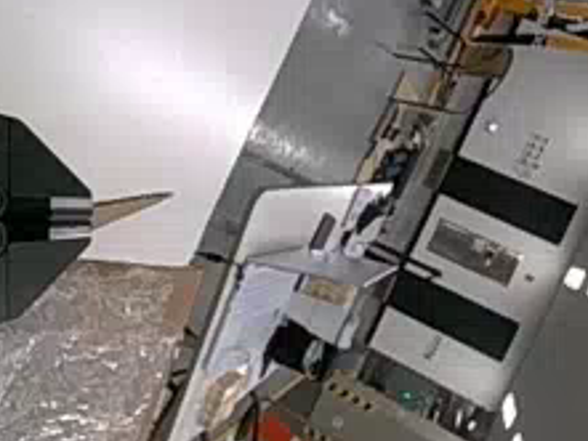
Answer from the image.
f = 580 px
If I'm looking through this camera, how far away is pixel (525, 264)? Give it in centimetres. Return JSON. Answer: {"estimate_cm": 1007.5}
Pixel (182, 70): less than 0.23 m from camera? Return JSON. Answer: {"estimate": false}
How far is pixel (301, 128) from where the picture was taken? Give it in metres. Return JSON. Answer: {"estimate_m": 3.285}
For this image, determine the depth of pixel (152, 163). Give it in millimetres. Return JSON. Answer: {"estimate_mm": 506}
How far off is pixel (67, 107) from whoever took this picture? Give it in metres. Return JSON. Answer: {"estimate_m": 0.397}
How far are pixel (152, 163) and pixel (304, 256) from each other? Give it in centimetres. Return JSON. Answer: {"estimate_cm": 81.9}
